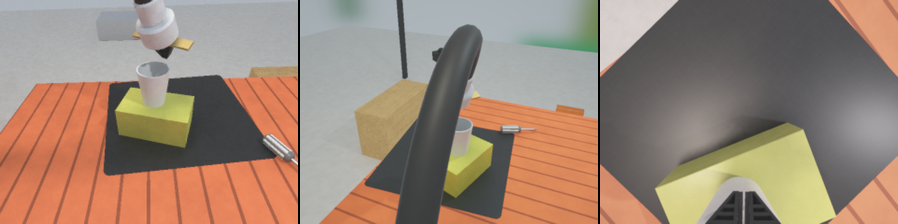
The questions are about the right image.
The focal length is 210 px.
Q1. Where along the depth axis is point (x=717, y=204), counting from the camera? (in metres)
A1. 0.143 metres

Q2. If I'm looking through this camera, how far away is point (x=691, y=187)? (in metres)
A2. 0.212 metres

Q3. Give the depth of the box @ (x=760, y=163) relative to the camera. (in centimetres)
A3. 21.3 centimetres

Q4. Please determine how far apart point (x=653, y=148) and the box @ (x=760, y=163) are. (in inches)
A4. 6.1 inches

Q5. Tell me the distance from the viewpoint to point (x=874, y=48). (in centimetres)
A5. 28.8 centimetres

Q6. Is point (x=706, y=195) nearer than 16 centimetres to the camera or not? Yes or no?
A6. no

